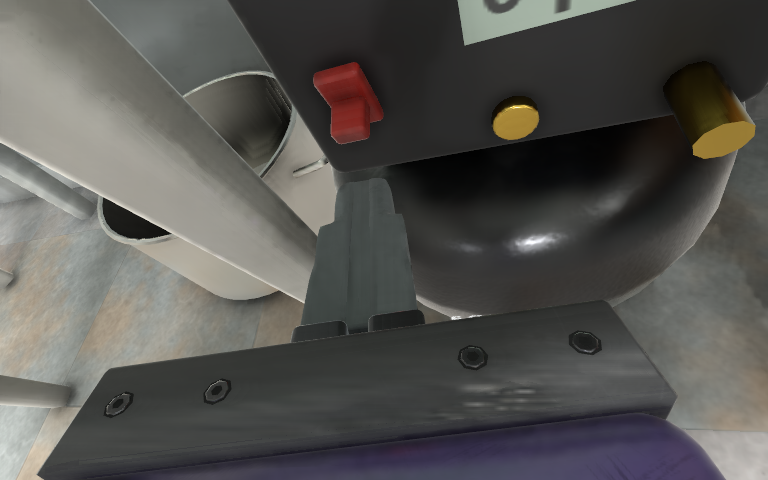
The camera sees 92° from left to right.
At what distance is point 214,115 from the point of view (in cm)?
54.5

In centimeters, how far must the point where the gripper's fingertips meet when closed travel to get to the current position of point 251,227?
6.9

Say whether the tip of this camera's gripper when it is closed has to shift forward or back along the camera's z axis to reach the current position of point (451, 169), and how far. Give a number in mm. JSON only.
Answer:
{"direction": "forward", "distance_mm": 70}

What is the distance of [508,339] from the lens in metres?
0.062

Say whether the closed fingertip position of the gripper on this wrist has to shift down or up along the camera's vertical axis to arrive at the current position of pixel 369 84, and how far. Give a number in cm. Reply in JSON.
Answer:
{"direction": "up", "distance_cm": 4.7}

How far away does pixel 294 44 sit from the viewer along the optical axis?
0.132 m

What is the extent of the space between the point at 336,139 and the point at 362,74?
0.081ft

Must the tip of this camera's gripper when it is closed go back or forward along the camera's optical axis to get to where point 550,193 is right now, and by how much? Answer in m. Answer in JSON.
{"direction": "forward", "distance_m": 0.047}

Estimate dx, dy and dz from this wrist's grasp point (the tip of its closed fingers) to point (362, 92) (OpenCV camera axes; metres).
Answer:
(-0.002, -0.043, -0.015)

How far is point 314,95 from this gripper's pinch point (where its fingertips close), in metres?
0.051

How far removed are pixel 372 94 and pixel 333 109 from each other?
1.6cm

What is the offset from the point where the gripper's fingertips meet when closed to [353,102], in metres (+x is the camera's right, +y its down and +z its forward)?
(-0.005, -0.039, -0.014)

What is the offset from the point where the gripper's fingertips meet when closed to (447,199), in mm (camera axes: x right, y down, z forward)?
(44, -12, 66)

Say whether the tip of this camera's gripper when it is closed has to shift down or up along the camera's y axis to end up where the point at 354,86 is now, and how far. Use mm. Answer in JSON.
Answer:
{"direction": "up", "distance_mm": 44}

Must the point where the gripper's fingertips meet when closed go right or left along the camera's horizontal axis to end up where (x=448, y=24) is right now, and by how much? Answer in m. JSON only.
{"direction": "right", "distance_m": 0.028}

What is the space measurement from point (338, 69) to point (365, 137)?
0.98 inches

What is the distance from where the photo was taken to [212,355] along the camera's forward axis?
0.070 metres

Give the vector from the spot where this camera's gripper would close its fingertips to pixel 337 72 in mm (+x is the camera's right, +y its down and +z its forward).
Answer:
(-10, -47, -22)

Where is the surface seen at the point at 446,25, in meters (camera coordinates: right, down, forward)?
(0.021, -0.071, 0.123)

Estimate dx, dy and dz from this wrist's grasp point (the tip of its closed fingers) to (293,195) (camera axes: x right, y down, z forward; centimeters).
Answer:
(-9.4, -3.7, 25.8)
